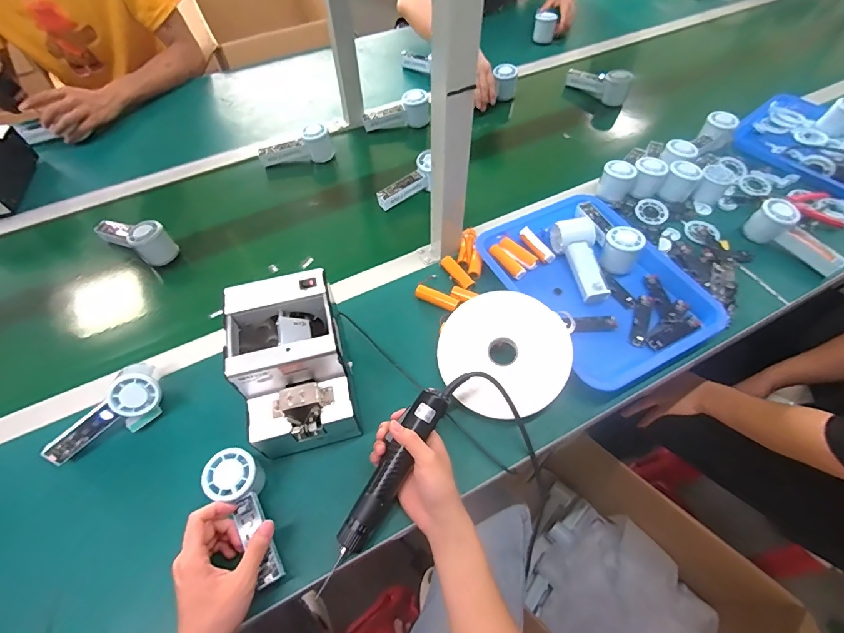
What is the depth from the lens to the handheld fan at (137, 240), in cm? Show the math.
Opposite edges: (102, 220), (174, 259)
Real size across the line of sight ≈ 14.4 cm
Apparent size = sqrt((174 - 102)^2 + (259 - 220)^2) = 82 px
Focal length ≈ 410 px
Distance = focal length * real size / apparent size = 410 * 14.4 / 82 = 72.0 cm
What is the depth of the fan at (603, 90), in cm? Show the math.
Opposite edges: (565, 85), (630, 87)
Real size across the line of sight ≈ 15.7 cm
Apparent size = sqrt((630 - 565)^2 + (87 - 85)^2) = 65 px
Distance = focal length * real size / apparent size = 410 * 15.7 / 65 = 99.0 cm
